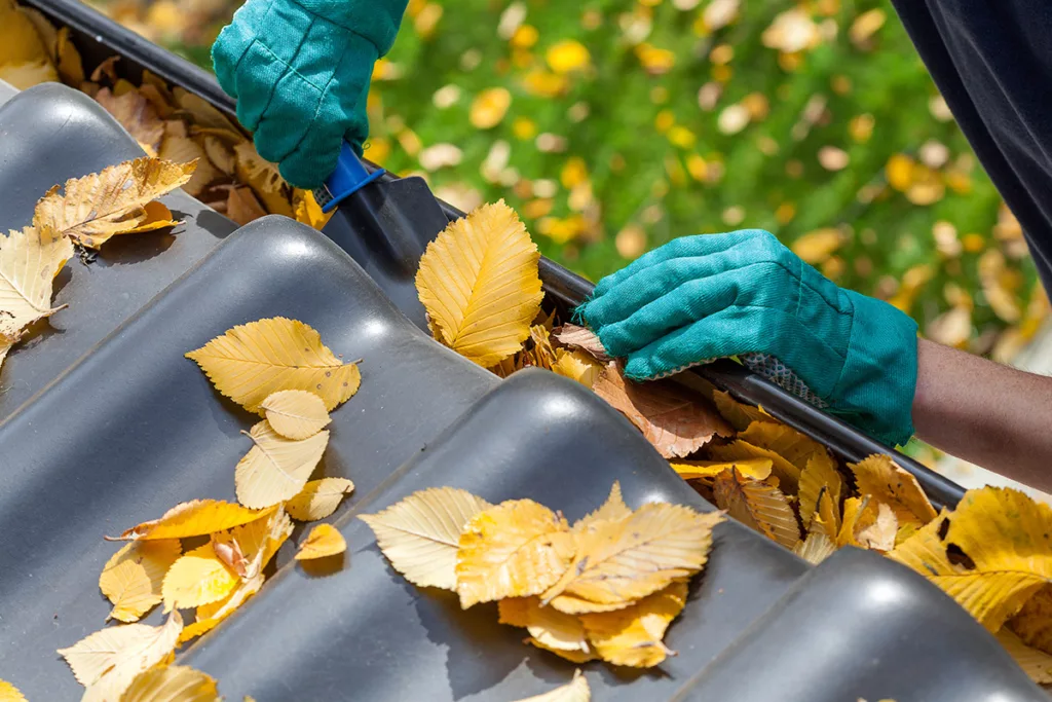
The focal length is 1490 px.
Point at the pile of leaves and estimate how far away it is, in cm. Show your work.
Location: (556, 565)
Edges: (363, 518), (685, 590)
Size in the image = √((685 - 363)² + (590 - 518)²) = 330 px
True size ≈ 17.1 cm
Depth = focal length · true size / size in the image = 1490 · 17.1 / 330 = 77.2 cm
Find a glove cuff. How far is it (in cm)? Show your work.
Location: (878, 371)
Edges: (877, 300), (880, 440)
Size in the image = √((880 - 877)² + (440 - 300)²) = 140 px
True size ≈ 9.3 cm
Depth = focal length · true size / size in the image = 1490 · 9.3 / 140 = 99.0 cm
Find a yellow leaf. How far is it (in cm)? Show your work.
Location: (636, 556)
Edges: (542, 598), (721, 516)
Size in the image = √((721 - 542)² + (598 - 516)²) = 197 px
True size ≈ 10.2 cm
Depth = focal length · true size / size in the image = 1490 · 10.2 / 197 = 77.1 cm
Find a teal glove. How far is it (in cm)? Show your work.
Location: (760, 327)
Edges: (603, 280), (915, 371)
Size in the image = √((915 - 603)² + (371 - 280)²) = 325 px
True size ≈ 21.0 cm
Depth = focal length · true size / size in the image = 1490 · 21.0 / 325 = 96.3 cm
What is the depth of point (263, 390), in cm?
87.0
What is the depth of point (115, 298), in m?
0.942
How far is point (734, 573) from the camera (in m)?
0.778
